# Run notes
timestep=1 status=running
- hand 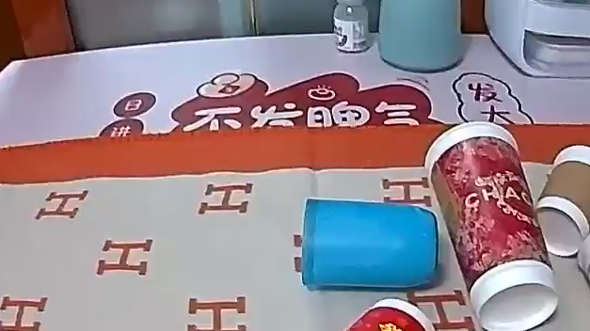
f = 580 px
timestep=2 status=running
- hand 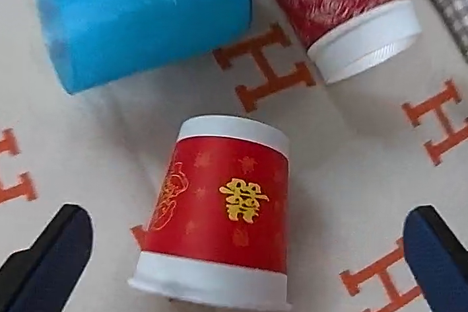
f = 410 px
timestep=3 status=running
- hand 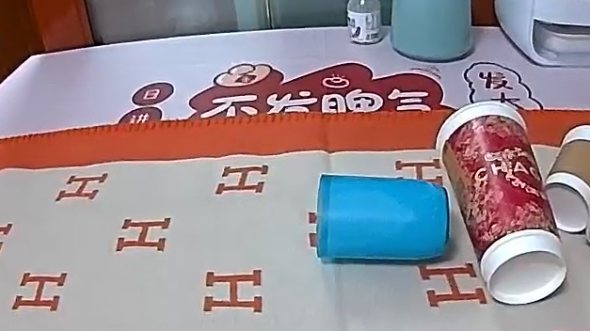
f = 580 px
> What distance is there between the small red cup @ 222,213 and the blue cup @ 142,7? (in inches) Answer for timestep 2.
3.9
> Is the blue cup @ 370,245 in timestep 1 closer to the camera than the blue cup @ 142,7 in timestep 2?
No.
